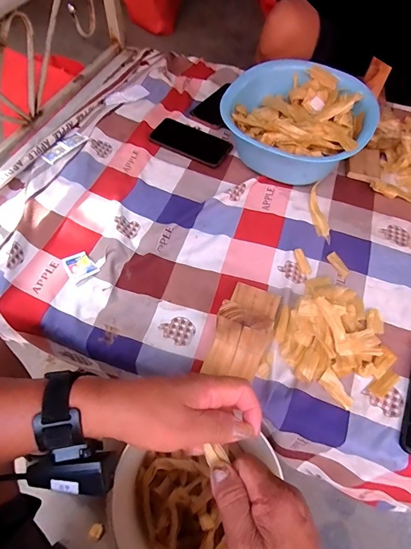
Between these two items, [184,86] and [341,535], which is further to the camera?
[184,86]

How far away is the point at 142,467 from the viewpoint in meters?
0.62

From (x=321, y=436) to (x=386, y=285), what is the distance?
0.840 feet

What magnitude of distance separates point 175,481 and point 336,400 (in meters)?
0.36

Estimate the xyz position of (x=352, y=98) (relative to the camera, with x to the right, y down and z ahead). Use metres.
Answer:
(0.260, -0.310, 0.601)

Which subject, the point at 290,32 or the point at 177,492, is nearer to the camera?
the point at 177,492

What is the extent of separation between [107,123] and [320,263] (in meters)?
0.54

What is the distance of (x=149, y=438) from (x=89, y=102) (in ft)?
2.45

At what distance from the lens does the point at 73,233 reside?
585 mm

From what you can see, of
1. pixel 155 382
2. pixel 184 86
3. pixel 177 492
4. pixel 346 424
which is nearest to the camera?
pixel 155 382

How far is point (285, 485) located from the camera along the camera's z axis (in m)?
0.27

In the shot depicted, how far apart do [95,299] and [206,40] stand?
62.00 inches

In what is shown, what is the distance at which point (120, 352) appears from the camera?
476 mm

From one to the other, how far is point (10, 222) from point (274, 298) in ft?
1.53

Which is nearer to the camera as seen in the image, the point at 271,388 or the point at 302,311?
the point at 271,388

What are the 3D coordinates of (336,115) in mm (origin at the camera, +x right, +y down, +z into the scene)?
(232, -282, 603)

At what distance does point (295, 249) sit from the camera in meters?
0.56

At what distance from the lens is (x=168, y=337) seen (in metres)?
0.49

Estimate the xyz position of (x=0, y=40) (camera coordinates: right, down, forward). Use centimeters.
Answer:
(-35.3, -40.4, 58.8)

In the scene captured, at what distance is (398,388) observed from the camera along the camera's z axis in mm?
457

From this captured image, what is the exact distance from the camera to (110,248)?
0.56 metres

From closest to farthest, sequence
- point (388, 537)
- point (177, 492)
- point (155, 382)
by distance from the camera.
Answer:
point (155, 382) < point (177, 492) < point (388, 537)

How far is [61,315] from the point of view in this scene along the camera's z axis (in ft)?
1.63
